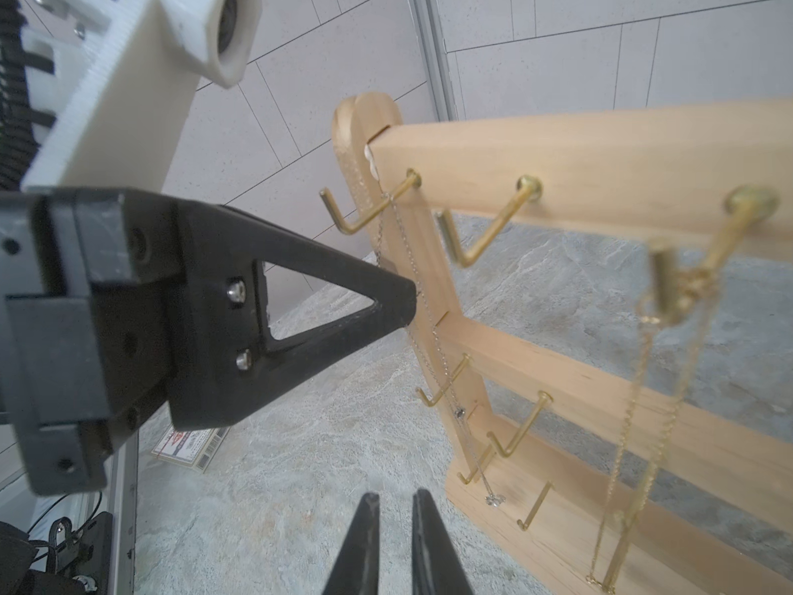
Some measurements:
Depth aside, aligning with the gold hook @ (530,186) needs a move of 3.3 centimetres right and 7.7 centimetres up.
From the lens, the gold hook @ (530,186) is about 8.2 centimetres away.
